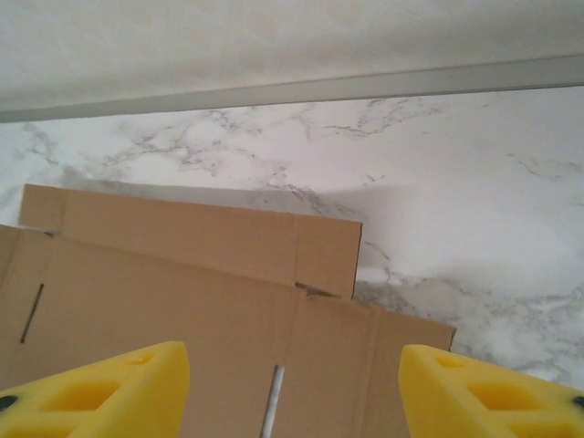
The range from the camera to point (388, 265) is 22 cm.
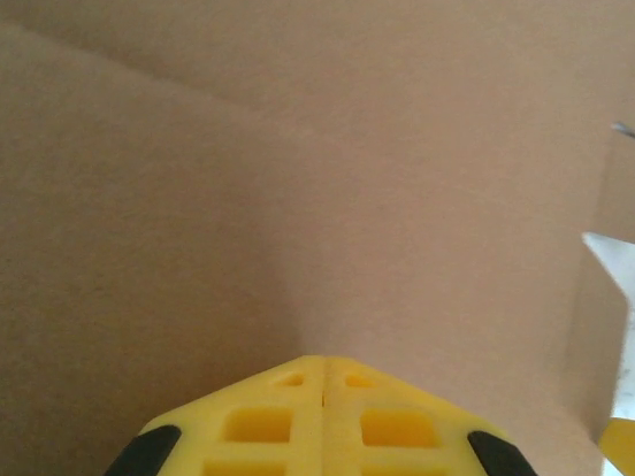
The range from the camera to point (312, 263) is 10 cm.
